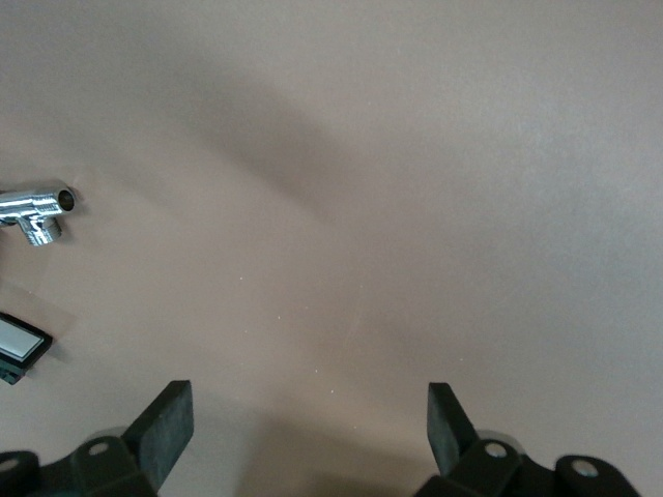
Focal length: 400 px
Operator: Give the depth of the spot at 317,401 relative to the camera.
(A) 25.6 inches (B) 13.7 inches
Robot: (B)
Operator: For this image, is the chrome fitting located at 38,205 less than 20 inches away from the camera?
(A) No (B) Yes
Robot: (B)
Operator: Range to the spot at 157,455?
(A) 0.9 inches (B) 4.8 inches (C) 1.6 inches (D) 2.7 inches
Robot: (B)
